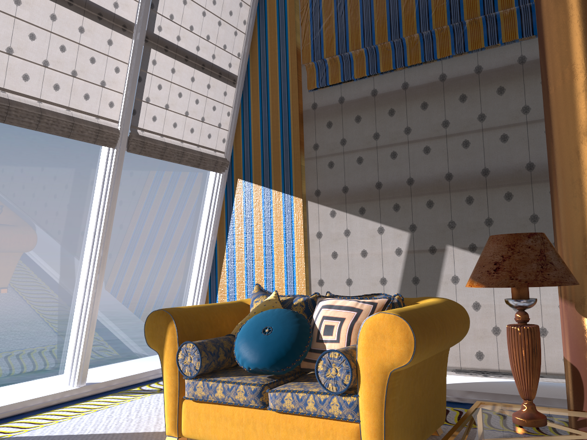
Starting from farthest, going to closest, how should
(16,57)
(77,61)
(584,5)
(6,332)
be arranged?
(6,332) → (77,61) → (16,57) → (584,5)

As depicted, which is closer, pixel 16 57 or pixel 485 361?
pixel 16 57

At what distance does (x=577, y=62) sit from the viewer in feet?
7.87

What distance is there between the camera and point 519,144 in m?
4.19

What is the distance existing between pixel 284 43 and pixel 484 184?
103 inches

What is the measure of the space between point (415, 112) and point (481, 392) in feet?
8.08

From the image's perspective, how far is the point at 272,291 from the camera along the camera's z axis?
5304 mm

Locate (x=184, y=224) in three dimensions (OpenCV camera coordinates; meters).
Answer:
(-7.12, -0.03, 30.28)

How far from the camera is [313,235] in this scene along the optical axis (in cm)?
513

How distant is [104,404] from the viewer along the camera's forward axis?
13.6 feet

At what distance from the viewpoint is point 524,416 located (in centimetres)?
208

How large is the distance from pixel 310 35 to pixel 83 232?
24464mm

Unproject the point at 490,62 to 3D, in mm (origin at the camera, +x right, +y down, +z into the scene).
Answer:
(1591, -1393, 4353)

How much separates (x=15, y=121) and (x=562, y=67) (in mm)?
3514

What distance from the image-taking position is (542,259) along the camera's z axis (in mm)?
2009

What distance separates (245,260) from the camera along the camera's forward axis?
5501 millimetres

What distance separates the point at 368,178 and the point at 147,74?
224 centimetres

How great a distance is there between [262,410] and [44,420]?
1976 millimetres

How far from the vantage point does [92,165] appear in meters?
27.1

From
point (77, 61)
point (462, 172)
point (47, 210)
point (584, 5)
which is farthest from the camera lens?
point (47, 210)

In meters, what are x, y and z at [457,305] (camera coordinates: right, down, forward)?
(0.94, 0.49, 3.13)

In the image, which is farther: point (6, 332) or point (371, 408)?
point (6, 332)
